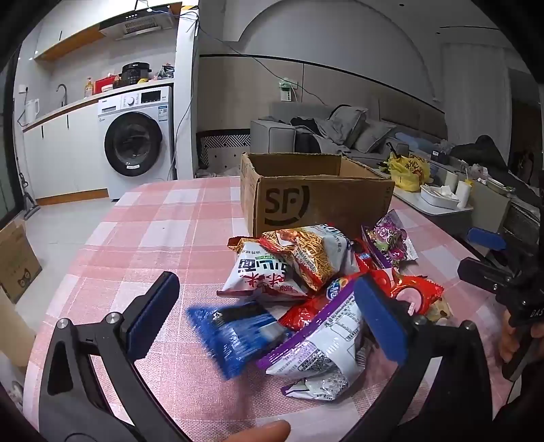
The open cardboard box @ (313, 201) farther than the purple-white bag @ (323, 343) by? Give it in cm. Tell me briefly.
Roughly 17.9 centimetres.
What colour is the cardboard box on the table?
The cardboard box is brown.
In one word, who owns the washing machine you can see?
Unknown
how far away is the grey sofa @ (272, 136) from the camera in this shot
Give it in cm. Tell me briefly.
That's 148.6 centimetres.
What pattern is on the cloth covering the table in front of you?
Pink and white checks
